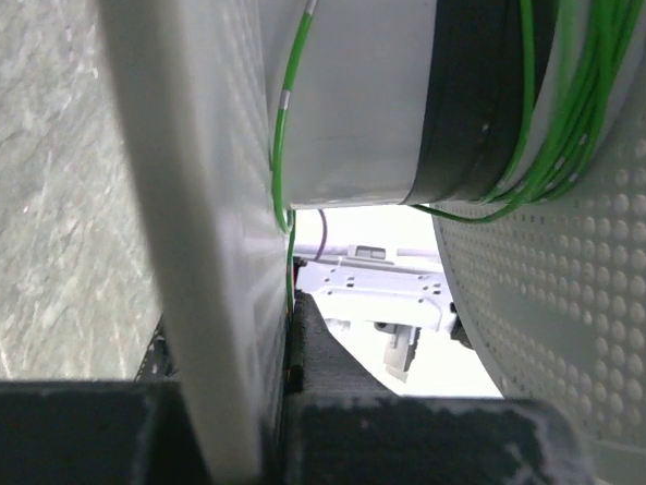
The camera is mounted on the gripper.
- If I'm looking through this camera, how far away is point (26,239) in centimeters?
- Roughly 30.7 centimeters
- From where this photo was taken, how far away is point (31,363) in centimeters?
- Roughly 32.4 centimeters
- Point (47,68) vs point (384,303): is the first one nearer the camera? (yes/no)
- Yes
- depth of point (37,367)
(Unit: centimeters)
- Roughly 33.1 centimeters
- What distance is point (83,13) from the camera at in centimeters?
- Roughly 34.3 centimeters
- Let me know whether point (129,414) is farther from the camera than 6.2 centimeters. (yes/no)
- No
